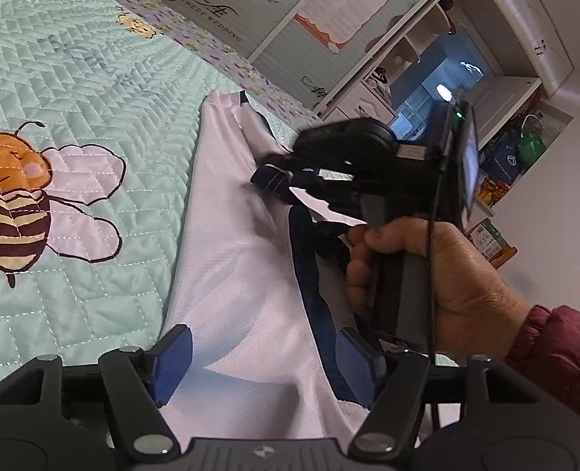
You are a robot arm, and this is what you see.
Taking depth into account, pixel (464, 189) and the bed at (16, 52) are 13.8in apart.
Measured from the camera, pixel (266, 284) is 8.9in away.
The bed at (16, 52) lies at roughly 8.0in from the camera.
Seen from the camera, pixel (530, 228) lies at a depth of 88.3in.
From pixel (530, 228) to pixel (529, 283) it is 16.4in.
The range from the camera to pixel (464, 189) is 9.9in.
